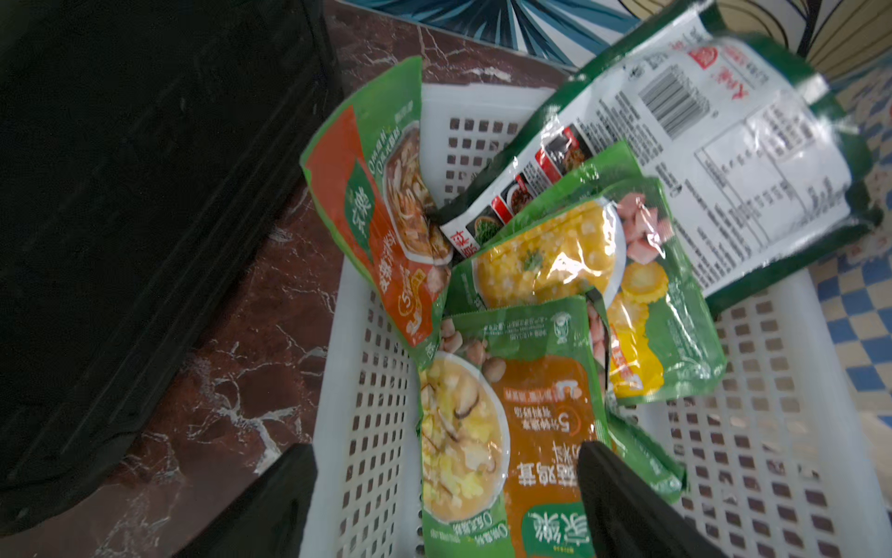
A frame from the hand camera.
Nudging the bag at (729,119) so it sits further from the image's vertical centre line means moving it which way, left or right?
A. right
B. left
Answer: A
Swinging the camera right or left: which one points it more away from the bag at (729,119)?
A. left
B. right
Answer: A
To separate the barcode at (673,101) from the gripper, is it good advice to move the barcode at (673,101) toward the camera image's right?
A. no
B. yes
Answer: B
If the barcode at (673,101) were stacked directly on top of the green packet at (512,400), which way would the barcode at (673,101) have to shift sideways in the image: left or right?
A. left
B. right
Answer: A
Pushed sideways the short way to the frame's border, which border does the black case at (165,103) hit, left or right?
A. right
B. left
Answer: B
